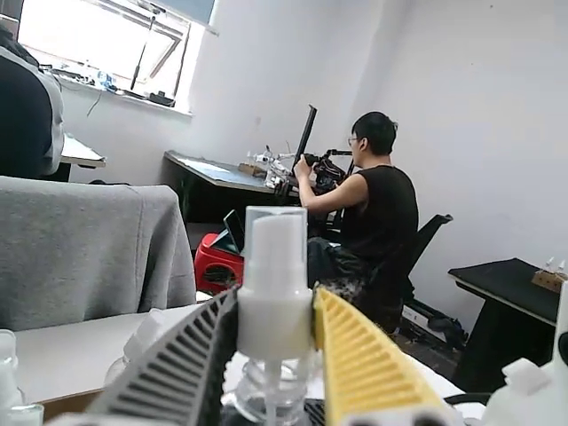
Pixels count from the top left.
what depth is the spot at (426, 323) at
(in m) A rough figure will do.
2.5 m.

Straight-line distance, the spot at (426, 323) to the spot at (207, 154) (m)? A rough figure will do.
approx 1.8 m

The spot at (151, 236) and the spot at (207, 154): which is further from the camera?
The spot at (207, 154) is the farther one.

